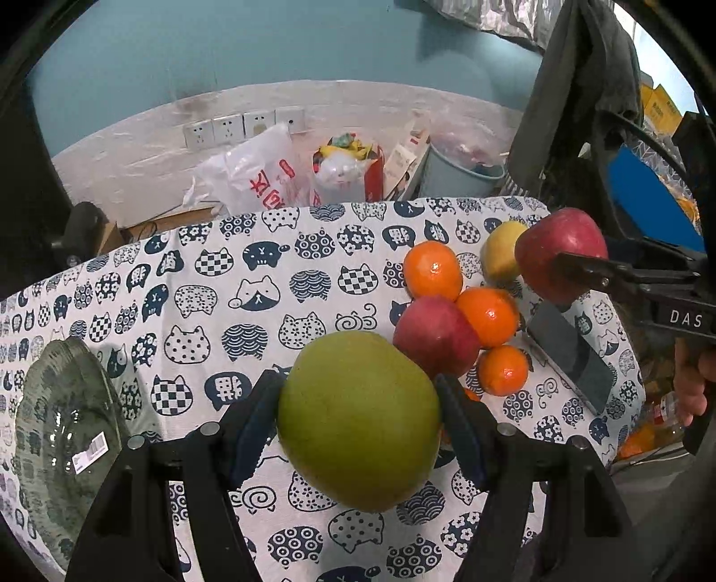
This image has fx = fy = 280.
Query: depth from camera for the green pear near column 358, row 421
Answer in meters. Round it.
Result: Depth: 0.08 meters.
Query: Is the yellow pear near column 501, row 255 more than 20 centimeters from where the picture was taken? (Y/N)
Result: Y
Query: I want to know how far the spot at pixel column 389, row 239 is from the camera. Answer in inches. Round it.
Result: Close to 12 inches.
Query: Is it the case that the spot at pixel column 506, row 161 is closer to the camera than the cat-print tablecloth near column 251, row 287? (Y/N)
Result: N
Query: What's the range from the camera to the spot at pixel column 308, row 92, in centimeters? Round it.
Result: Approximately 56 centimeters.
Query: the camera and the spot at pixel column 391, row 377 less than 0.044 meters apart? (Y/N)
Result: N
